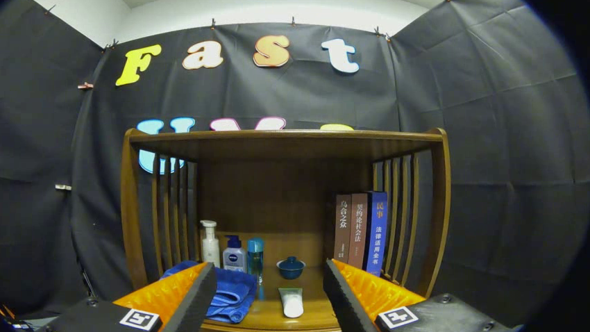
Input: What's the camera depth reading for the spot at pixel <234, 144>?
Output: 15.5 inches
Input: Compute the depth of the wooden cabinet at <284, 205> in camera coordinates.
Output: 26.1 inches
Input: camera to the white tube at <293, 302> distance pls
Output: 14.6 inches
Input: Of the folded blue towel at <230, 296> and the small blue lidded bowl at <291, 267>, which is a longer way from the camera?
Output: the small blue lidded bowl
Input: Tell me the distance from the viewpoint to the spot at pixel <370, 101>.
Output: 46.9 inches
